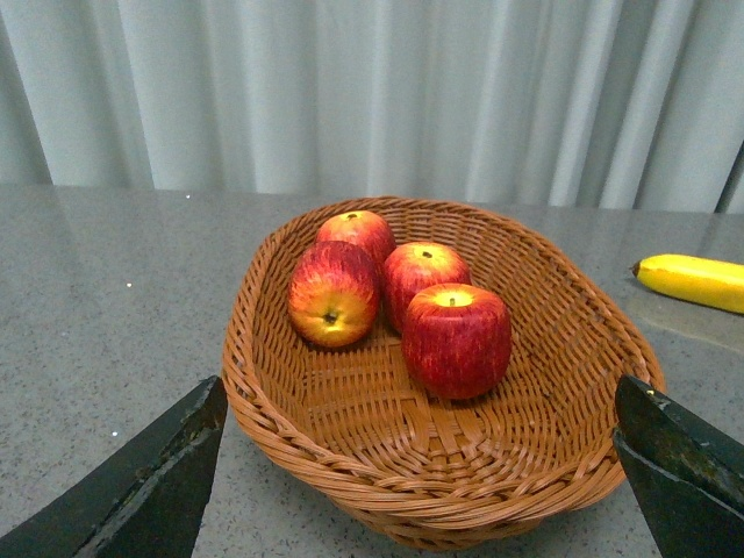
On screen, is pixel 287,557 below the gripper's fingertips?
yep
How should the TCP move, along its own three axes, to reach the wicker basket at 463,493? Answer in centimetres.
2.5 cm to the right, then 8.3 cm down, then 3.3 cm forward
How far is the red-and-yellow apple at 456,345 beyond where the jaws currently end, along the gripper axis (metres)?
roughly 0.131 m
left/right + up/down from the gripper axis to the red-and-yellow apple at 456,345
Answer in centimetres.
3.9 cm to the right, then 9.0 cm down
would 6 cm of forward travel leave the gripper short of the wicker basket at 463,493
nope
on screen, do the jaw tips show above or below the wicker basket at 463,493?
above
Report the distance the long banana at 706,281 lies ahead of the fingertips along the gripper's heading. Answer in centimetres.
roughly 28.9 cm
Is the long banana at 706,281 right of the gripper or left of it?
right
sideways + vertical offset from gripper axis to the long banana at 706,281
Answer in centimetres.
29.8 cm to the right, then 13.8 cm down
